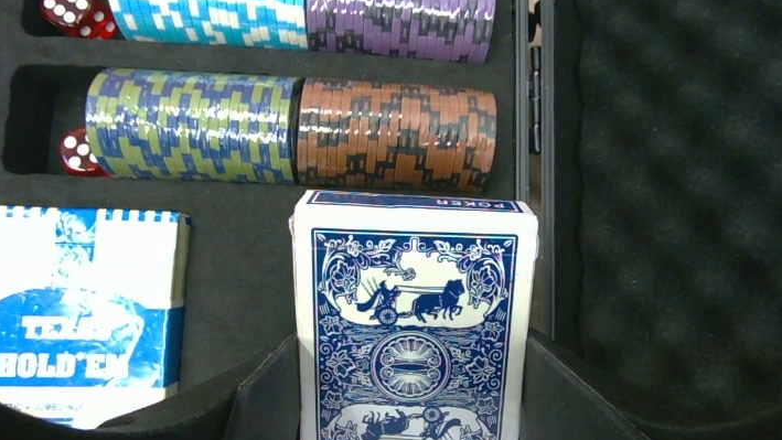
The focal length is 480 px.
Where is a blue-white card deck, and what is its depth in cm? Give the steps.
Pixel: (414, 264)
Opposite edges: (299, 332), (526, 332)
Span in pixels = 526 − 299 = 227 px
True span ≈ 6.2 cm
Distance = focal length × true span / span in pixels = 480 × 6.2 / 227 = 13.1 cm
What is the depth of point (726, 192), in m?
0.157
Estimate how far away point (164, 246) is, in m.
0.159
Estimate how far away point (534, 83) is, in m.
0.186
